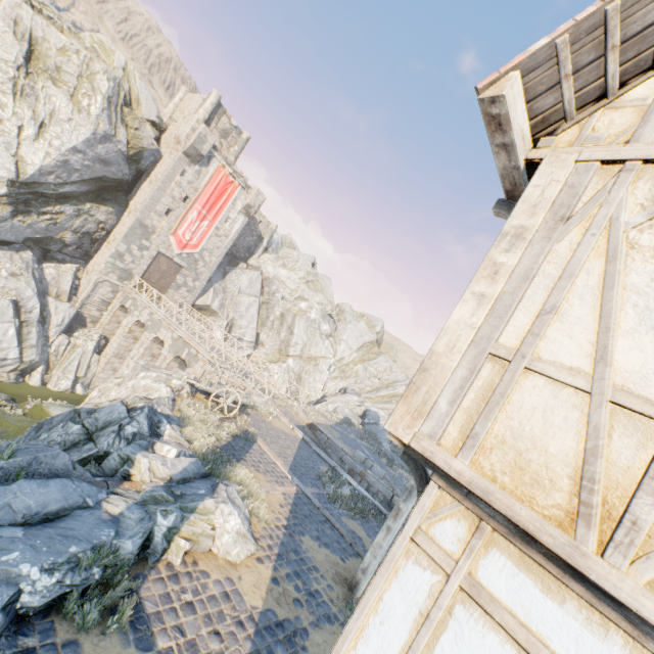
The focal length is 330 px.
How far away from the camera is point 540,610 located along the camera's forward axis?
6.63 ft

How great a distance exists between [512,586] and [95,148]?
30.2m

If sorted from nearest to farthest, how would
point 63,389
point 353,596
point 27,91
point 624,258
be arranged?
point 624,258, point 353,596, point 27,91, point 63,389

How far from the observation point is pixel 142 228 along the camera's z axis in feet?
88.5

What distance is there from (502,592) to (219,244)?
114ft

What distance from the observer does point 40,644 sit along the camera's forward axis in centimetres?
353

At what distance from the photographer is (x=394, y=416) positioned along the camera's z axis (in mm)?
2902

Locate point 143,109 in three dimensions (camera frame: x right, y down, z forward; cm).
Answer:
(-1487, -1761, 2652)

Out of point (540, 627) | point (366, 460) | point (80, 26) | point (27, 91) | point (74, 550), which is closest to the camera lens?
point (540, 627)

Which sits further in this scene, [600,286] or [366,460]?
[366,460]

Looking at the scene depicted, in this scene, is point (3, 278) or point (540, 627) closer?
point (540, 627)

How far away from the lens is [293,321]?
132 ft

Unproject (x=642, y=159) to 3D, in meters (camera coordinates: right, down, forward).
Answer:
(2.46, -1.31, 2.55)

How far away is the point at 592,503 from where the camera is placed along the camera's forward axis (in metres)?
1.92

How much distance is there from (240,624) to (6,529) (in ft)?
11.6

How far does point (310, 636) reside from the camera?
566cm

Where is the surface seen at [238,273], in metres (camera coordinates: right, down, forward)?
(-10.36, -6.29, 38.31)

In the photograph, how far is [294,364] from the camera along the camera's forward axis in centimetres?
3819

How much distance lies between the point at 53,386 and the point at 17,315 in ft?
18.0

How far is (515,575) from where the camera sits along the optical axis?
7.06 ft

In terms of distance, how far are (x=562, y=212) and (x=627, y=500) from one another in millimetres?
2170

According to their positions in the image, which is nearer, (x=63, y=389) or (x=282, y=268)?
(x=63, y=389)

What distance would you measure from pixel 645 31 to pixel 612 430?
3256 mm
